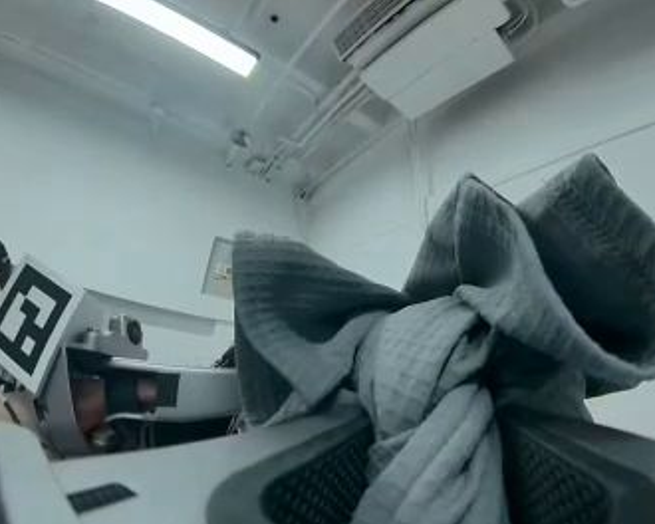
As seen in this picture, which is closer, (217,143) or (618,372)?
(618,372)

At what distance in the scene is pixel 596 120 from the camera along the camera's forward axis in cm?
99.9

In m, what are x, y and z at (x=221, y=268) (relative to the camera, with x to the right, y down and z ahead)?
(-1.044, 0.069, 3.074)

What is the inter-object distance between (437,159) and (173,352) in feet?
9.188

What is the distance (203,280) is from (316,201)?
1.527m

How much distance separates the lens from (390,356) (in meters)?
0.096

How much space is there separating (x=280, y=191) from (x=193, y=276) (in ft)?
4.399

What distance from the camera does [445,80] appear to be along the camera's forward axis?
1.662 meters

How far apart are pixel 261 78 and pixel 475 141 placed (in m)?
1.916

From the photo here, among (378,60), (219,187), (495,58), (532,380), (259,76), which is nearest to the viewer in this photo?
(532,380)

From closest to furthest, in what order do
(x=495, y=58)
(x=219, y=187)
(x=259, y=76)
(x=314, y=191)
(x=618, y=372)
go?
(x=618, y=372)
(x=495, y=58)
(x=259, y=76)
(x=219, y=187)
(x=314, y=191)

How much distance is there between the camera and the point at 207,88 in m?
2.641

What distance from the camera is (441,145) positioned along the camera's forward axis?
2018 mm

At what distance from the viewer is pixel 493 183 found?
151.5cm

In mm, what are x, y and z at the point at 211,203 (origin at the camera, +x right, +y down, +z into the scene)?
(-1191, -575, 3139)

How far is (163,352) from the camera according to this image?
2729mm

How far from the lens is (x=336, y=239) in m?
2.959

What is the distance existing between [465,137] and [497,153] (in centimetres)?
35.7

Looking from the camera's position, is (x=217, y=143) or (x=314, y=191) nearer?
(x=217, y=143)

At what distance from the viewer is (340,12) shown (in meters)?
1.892

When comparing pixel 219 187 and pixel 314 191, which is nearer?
pixel 219 187

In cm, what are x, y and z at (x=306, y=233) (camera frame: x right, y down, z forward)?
(-24.6, -33.2, 360.3)

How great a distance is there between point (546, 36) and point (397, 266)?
6.474ft
